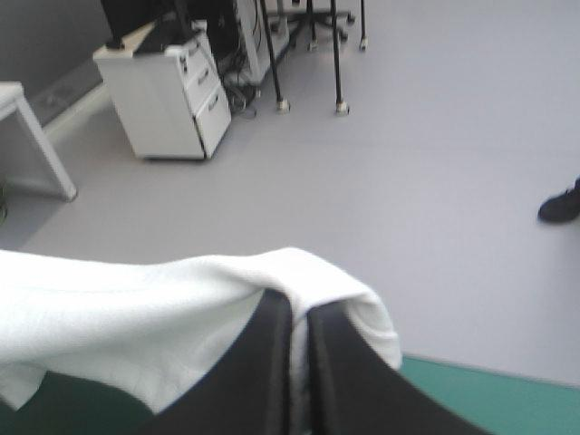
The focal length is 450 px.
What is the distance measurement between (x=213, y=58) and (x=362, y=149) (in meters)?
0.921

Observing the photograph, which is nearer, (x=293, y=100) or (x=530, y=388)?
(x=530, y=388)

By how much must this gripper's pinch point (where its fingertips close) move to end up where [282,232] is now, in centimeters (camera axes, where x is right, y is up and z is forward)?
(-3.0, -11.8, 174.0)

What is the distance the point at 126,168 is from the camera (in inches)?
94.63

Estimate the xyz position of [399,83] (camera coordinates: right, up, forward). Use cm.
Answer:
(69.1, 71.0, 282.7)

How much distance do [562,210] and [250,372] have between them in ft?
6.375

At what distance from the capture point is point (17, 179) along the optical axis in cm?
224.3

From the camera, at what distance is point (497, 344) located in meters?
1.343

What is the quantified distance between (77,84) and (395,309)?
2.683m

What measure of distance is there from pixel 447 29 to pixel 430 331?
2714 millimetres

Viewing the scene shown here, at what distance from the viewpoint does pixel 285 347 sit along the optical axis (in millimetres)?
90

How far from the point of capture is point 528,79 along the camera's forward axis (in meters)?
2.624

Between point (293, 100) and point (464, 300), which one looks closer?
point (464, 300)

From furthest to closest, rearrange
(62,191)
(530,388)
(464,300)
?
(62,191), (464,300), (530,388)

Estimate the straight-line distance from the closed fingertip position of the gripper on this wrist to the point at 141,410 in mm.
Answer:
447

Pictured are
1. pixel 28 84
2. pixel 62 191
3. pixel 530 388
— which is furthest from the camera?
pixel 28 84

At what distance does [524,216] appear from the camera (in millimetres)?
1765

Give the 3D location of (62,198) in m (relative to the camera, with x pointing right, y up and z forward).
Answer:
(-1.120, -0.012, 2.225)

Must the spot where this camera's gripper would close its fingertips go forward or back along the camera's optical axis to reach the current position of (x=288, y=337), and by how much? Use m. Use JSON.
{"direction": "back", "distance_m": 0.027}

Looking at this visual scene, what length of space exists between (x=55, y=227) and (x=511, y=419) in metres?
2.066

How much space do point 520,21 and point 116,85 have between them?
2.880 m

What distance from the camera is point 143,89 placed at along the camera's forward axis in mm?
2117

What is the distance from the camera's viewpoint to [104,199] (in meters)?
2.187

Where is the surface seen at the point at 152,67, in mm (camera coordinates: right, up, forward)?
(-616, 583, 2032)

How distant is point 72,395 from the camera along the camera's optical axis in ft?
1.685

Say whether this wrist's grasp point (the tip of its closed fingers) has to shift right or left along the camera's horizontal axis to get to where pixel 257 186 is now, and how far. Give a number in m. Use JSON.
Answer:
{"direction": "left", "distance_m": 0.153}

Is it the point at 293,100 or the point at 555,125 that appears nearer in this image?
the point at 555,125
